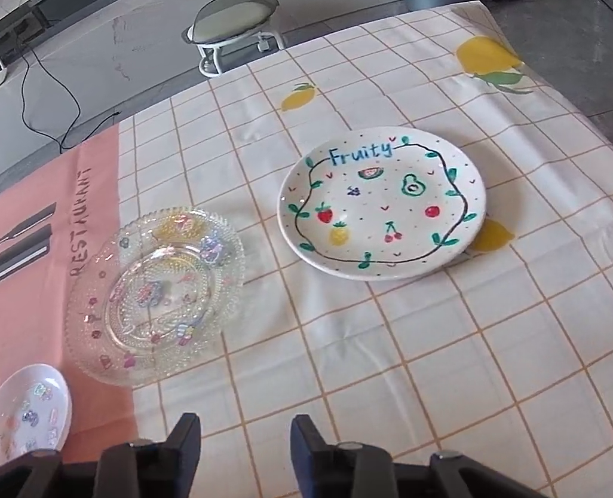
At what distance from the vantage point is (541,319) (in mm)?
239

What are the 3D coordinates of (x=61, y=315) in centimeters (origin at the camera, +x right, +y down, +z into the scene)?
(-20.0, 5.0, 32.7)

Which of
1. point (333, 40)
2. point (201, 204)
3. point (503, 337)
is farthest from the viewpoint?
point (333, 40)

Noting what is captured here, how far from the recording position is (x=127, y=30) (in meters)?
1.244

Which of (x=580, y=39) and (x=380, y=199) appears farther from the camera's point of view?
(x=580, y=39)

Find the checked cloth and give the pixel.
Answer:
(523, 346)

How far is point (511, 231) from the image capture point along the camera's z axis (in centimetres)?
28.1

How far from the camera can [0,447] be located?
256mm

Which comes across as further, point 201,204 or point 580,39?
point 580,39

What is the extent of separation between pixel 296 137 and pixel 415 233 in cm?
15.2

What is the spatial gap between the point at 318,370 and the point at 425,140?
0.641 feet

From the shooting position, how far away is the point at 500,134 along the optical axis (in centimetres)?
33.7

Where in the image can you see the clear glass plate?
[156, 292]

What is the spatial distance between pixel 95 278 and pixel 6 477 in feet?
0.959

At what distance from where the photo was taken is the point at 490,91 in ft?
1.216

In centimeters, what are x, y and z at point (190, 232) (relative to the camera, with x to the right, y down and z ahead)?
(-8.8, -1.3, 33.5)

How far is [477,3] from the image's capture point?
0.549m

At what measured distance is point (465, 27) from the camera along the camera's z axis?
45.4 cm

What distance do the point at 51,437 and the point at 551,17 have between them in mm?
1698
